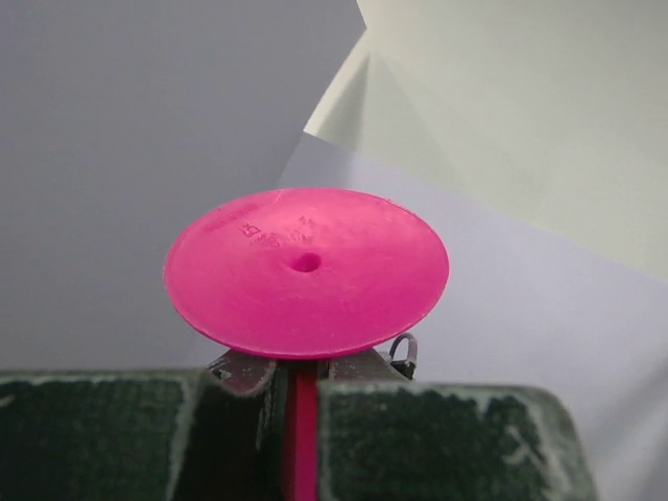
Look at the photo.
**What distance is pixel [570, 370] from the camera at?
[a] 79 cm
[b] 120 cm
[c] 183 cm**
a

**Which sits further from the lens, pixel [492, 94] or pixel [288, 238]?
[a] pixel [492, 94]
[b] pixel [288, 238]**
a

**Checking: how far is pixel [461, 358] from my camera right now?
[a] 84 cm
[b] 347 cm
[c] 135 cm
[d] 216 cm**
a

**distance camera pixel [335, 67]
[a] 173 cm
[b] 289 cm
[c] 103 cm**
c

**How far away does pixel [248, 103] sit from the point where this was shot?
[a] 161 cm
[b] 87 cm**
b

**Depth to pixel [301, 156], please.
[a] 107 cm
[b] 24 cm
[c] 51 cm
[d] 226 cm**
a

